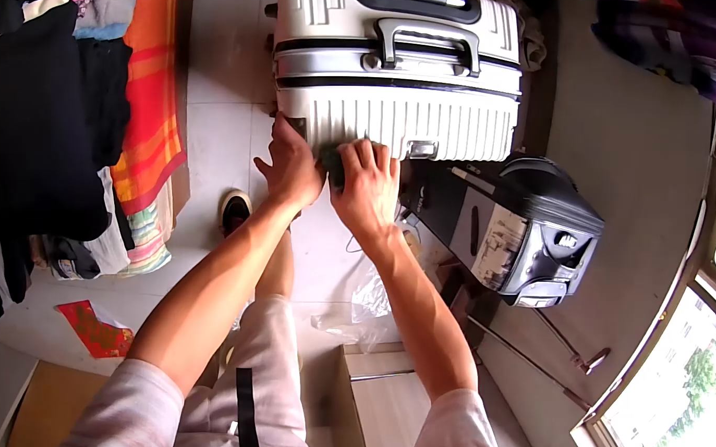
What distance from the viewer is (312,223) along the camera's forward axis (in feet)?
3.945

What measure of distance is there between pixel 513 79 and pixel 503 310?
130.3cm

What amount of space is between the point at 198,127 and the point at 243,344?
2.460 ft

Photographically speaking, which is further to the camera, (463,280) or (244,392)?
(463,280)

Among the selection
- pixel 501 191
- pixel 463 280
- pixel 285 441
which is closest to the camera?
pixel 285 441

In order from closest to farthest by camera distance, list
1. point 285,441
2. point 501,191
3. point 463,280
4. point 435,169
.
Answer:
1. point 285,441
2. point 501,191
3. point 435,169
4. point 463,280

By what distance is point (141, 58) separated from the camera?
17.64 inches

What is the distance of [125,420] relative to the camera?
15.3cm

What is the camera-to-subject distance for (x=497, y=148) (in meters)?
0.515

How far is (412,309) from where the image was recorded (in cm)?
38.7

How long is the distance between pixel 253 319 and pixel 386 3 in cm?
69.3

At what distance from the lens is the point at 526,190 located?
25.77 inches

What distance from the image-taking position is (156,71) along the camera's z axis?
0.504 metres

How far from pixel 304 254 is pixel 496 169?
2.673ft

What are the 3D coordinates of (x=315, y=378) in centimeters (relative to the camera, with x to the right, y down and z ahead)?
(-19.2, 77.6, 145.8)

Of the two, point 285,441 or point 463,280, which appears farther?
point 463,280

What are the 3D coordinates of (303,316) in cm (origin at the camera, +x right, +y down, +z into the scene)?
(-23.7, 41.6, 137.1)

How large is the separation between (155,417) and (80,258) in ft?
1.589

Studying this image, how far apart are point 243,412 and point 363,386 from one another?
3.072ft

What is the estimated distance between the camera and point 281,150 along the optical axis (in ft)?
1.413

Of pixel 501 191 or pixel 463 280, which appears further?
pixel 463 280

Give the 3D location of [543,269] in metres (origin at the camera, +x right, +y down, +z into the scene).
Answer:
(0.427, 0.098, 0.633)

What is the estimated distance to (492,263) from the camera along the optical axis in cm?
65.8
